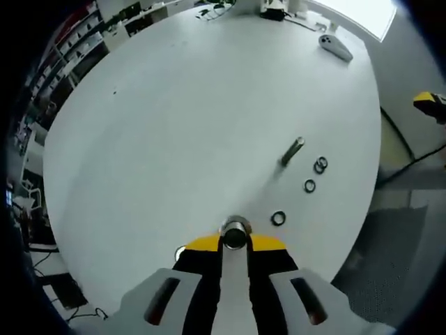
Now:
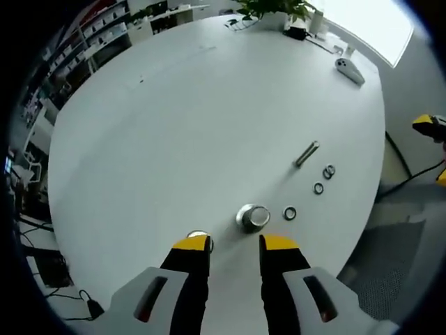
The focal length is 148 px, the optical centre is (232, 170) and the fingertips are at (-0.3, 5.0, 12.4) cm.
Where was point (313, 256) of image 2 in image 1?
[308, 257]
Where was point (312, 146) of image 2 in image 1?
[296, 144]
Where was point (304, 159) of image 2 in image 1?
[289, 157]
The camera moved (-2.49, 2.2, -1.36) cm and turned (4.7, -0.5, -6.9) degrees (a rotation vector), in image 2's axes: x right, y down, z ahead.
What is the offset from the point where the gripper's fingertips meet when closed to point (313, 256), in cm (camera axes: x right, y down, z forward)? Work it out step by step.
In image 1: (308, 257)
Lens distortion: too large to triangulate
Estimated depth ≈ 15.9 cm
Right of the camera ≈ 11.4 cm
Down from the camera ≈ 12.0 cm
Offset = (right, down, depth) - fingertips = (11.4, 12.0, 15.9) - (-0.3, 5.0, 12.4) = (11.7, 7.0, 3.5) cm
Between the fingers? no
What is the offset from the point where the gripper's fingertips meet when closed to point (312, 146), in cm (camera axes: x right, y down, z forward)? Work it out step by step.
In image 1: (296, 144)
Lens distortion: too large to triangulate
Estimated depth ≈ 15.5 cm
Right of the camera ≈ 9.4 cm
Down from the camera ≈ -2.8 cm
Offset = (right, down, depth) - fingertips = (9.4, -2.8, 15.5) - (-0.3, 5.0, 12.4) = (9.7, -7.8, 3.1) cm
Between the fingers? no
